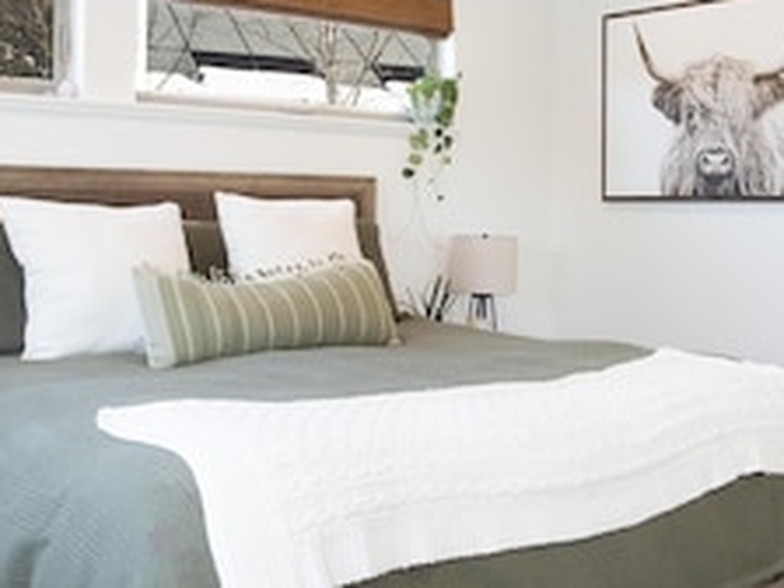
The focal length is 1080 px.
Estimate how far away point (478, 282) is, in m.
4.387
